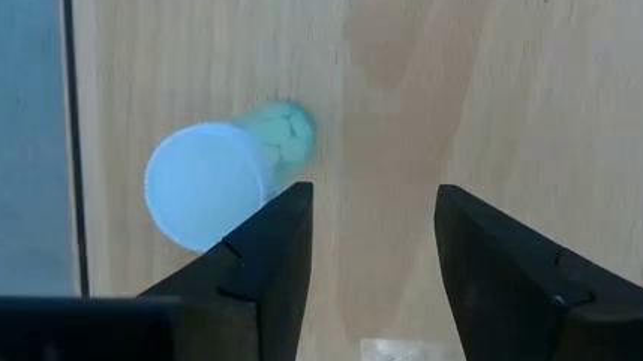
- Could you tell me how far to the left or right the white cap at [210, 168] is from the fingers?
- Left 1.4 inches.
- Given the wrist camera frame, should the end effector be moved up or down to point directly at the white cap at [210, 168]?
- Up.
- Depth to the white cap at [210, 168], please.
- 3.9 inches.
